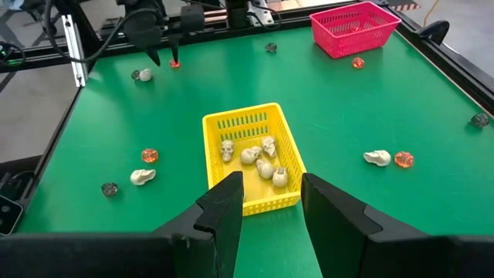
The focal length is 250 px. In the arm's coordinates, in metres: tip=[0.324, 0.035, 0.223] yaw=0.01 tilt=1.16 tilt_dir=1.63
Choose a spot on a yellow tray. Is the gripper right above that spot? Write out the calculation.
Yellow tray: pixel (231, 123)
Going straight down, the gripper lands: below the picture
Error right in the picture ≈ -0.055 m
Error up in the picture ≈ 0.221 m
Picture right, in the arm's axes = (cos(yaw), sin(yaw)) = (cos(0.01), sin(0.01)) = (1.000, 0.010)
Picture up, in the arm's axes = (-sin(yaw), cos(yaw)) = (-0.010, 1.000)
Move = error right × picture right + error up × picture up = -0.055 × (1.000, 0.010) + 0.221 × (-0.010, 1.000) = (-0.057, 0.220) m
Target = tip + move = (0.324, 0.035) + (-0.057, 0.220) = (0.267, 0.255) m
Length of the move = √((-0.057)² + 0.220²) = 0.227 m
Lined up (within 0.02 m)? 0.227 ≥ 0.02, so no
